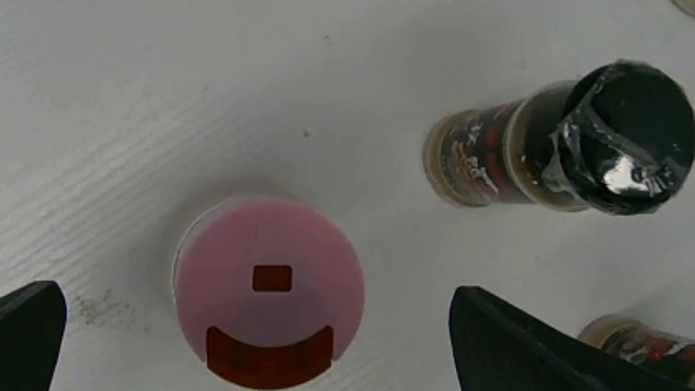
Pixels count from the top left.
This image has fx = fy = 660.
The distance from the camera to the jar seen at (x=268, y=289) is 15.5cm.
